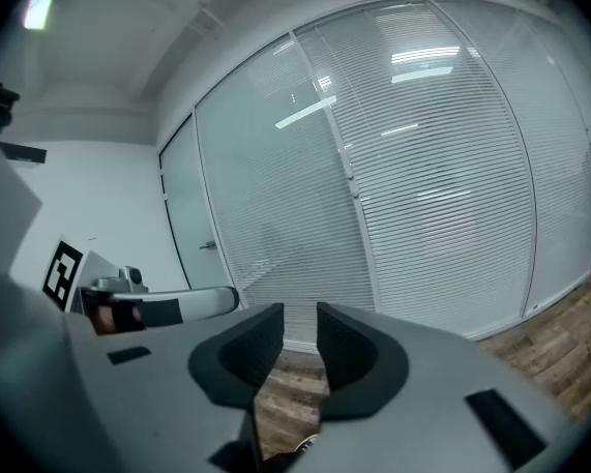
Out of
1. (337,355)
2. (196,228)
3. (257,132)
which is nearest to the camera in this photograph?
(337,355)

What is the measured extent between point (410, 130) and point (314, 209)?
30.30 inches

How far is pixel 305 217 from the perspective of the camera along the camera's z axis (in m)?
1.066

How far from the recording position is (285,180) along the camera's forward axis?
1.075 metres

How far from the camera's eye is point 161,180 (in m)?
2.018

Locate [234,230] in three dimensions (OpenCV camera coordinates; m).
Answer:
(-0.569, -0.055, 1.403)

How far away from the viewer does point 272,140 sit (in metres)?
1.047

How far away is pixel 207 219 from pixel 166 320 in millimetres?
1747

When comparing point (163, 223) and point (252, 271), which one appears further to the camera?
point (163, 223)

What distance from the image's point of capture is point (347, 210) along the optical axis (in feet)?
3.064

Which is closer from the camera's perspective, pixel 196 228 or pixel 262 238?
pixel 262 238

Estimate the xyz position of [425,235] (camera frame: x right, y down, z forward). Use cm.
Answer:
(74.0, 0.1, 73.4)

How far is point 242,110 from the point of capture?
1104mm

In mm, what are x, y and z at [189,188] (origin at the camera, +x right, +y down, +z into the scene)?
(-1305, -576, 1671)

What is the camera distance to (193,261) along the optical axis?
1947 millimetres

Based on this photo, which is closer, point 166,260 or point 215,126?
point 215,126

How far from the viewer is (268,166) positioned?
3.632ft

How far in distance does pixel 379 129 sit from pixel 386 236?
25.05 inches

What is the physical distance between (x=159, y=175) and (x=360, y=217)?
2.985 metres

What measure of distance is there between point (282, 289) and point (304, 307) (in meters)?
0.246

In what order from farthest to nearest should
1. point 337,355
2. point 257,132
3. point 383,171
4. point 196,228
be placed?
point 196,228, point 257,132, point 383,171, point 337,355

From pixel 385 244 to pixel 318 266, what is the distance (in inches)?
18.82

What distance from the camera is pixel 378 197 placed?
32.61 inches
